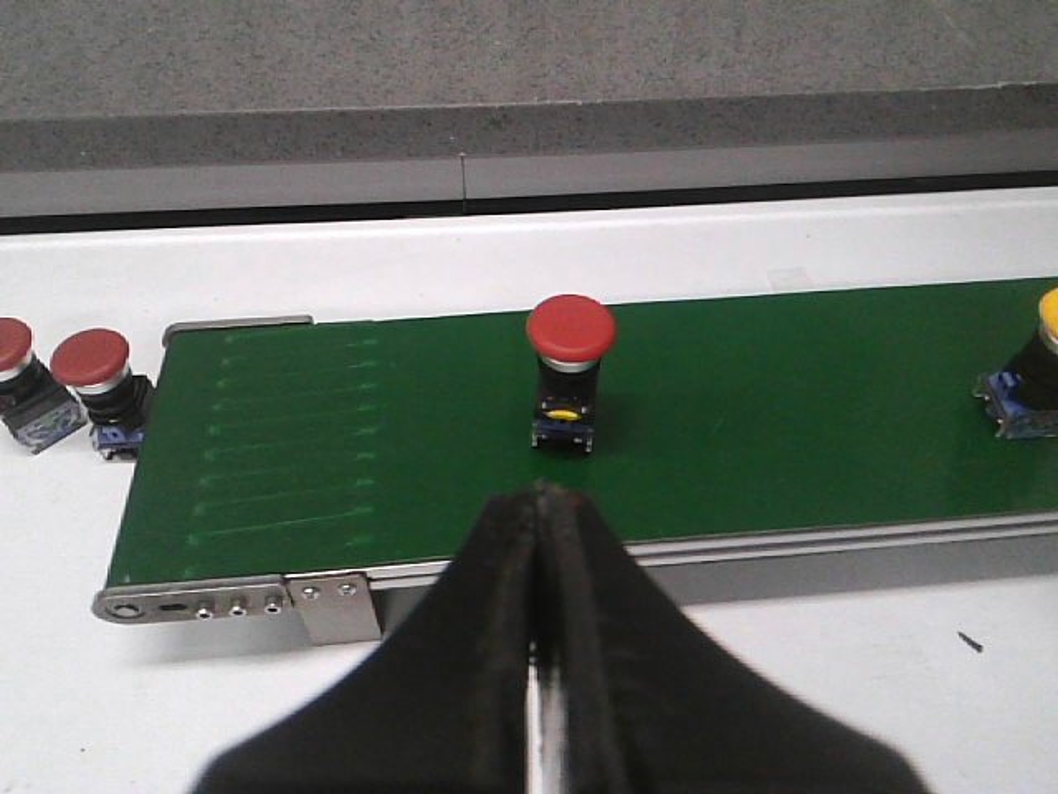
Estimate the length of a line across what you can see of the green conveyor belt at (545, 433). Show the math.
True size ≈ 40.9 cm
Endpoints: (141, 459), (981, 407)
Size in the image = √((981 - 141)² + (459 - 407)²) = 842 px
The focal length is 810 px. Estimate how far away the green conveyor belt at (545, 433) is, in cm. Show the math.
Distance from the camera = focal length · true size / size in the image = 810 · 40.9 / 842 = 39.3 cm
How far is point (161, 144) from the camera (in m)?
0.54
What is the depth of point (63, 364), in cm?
40.9
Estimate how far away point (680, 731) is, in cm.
6.3
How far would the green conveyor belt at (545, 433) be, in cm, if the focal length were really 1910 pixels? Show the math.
Distance from the camera = focal length · true size / size in the image = 1910 · 40.9 / 842 = 92.8 cm
